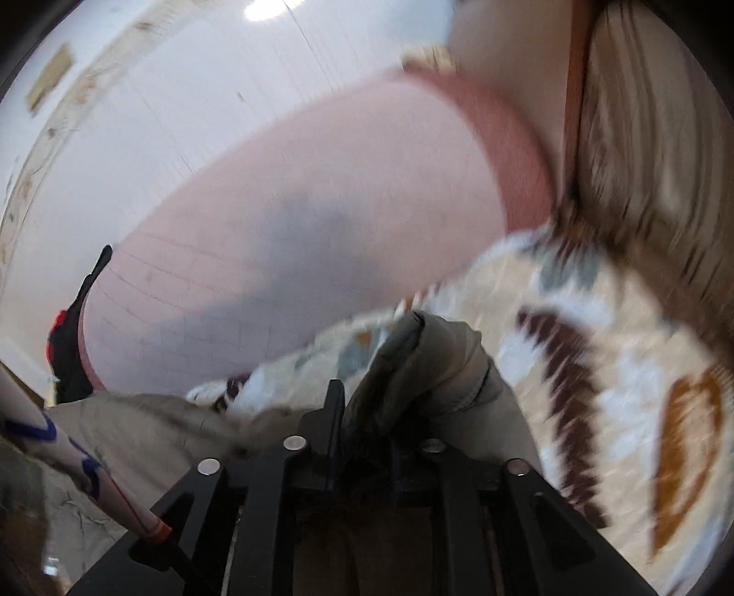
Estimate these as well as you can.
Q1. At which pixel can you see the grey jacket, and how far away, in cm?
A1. (430,362), 8.6 centimeters

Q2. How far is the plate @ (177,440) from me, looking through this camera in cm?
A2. I can't spot any plate.

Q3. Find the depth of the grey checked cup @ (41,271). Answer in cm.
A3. I don't see a grey checked cup.

